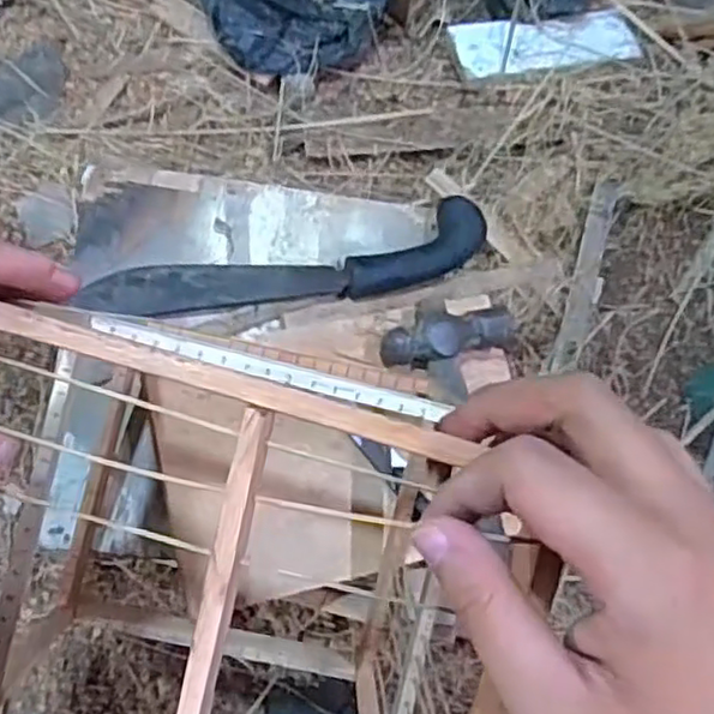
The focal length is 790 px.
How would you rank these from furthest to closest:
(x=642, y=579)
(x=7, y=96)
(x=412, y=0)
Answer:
(x=412, y=0)
(x=7, y=96)
(x=642, y=579)

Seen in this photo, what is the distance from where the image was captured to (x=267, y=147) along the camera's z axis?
35.59 inches

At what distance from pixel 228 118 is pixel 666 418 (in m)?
0.600

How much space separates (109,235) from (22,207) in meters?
0.300

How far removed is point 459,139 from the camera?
912 millimetres

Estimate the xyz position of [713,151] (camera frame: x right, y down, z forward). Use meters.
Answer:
(0.396, -0.230, 0.894)

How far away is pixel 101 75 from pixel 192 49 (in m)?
0.116

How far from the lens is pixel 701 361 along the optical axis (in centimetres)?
89.1

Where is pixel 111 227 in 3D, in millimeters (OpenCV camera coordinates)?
(-199, -105, 624)

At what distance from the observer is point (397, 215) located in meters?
0.693

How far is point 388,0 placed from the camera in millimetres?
939

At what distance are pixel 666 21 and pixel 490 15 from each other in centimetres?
21.3

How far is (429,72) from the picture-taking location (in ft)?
3.201

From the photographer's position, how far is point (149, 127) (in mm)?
897

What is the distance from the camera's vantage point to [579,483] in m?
0.222

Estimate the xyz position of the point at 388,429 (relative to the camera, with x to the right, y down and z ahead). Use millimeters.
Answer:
(10, 24, 262)

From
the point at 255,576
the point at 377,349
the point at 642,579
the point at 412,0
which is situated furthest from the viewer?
the point at 412,0

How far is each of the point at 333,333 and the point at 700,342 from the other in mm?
486

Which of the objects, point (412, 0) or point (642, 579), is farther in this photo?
point (412, 0)

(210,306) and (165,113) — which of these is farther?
(165,113)

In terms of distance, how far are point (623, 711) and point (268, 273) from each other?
481 millimetres

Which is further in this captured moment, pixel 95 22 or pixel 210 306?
pixel 95 22

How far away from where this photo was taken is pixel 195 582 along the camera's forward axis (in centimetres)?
54.7
